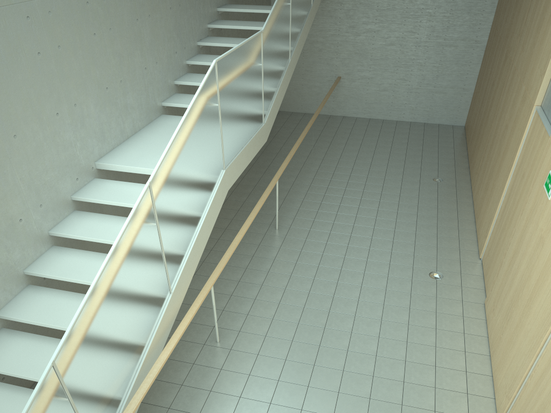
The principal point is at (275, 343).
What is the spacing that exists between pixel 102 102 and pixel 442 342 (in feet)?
15.5

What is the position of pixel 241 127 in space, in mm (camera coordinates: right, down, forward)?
(-379, -2440, 5159)

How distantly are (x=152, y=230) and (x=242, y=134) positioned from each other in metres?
2.32

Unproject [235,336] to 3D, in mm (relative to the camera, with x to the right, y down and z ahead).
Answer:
(-472, -81, 5381)

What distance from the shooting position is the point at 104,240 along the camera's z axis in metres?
4.53

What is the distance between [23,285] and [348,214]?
16.6 ft

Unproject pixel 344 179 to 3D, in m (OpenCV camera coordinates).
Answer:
(1.30, -3.06, 8.57)

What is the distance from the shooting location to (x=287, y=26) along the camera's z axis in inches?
245

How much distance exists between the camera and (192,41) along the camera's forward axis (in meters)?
6.92

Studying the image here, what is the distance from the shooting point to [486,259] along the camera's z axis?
627cm

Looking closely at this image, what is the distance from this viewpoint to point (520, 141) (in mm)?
5494

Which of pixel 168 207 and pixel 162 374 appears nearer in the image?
pixel 168 207

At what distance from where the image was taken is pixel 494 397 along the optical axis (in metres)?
4.69

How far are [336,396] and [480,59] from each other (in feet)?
30.2

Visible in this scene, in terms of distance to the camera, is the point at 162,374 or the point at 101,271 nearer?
the point at 101,271

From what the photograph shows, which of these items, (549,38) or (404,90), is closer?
(549,38)

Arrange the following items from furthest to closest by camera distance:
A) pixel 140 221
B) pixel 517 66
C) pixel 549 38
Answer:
pixel 517 66 > pixel 549 38 > pixel 140 221

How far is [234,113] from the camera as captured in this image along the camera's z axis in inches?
191

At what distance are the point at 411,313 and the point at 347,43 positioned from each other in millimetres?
7825

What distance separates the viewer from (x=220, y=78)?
14.3 ft

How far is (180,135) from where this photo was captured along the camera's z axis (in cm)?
376

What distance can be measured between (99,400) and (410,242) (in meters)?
5.30

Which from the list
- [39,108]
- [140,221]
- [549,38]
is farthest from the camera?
[549,38]
